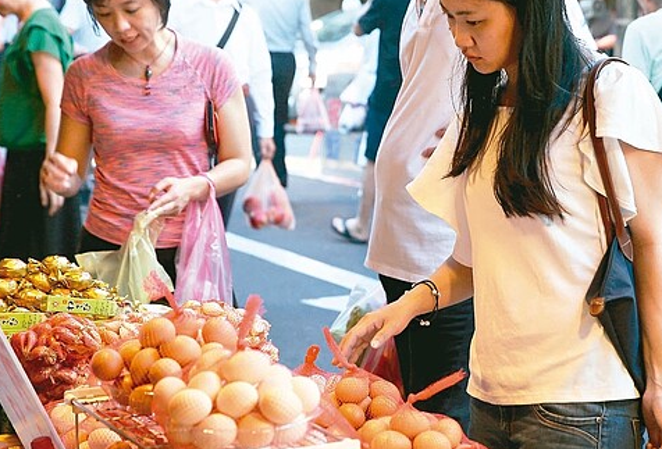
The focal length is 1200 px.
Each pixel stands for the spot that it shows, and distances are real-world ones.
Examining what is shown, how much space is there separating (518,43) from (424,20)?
1073mm

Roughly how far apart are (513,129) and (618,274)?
298 millimetres

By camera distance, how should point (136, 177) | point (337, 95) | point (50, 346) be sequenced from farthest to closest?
point (337, 95) > point (136, 177) > point (50, 346)

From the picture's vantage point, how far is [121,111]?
10.7 feet

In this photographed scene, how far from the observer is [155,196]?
320 cm

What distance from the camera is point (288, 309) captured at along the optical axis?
6.81m

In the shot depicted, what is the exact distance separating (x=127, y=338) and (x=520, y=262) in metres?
0.68

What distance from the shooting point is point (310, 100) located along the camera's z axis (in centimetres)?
1238

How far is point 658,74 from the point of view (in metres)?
4.97

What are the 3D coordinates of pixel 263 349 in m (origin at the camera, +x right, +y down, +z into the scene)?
(-0.14, 0.27, 2.56)

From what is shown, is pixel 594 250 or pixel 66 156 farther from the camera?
pixel 66 156

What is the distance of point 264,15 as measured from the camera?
8.30 m

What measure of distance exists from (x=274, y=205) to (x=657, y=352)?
358 cm

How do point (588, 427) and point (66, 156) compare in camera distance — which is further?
point (66, 156)

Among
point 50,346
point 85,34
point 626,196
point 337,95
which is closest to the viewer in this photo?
point 626,196

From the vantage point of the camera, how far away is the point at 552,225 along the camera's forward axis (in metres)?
2.01

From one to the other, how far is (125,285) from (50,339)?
2.13 ft

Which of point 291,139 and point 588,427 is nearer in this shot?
point 588,427

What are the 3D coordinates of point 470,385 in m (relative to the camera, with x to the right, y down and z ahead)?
(0.26, 0.29, 2.19)

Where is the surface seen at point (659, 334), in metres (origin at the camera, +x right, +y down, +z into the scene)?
(0.56, 0.19, 2.02)

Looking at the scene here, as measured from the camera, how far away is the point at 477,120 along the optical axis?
2.16 meters

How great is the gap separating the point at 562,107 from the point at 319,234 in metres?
7.24

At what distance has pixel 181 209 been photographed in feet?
10.6
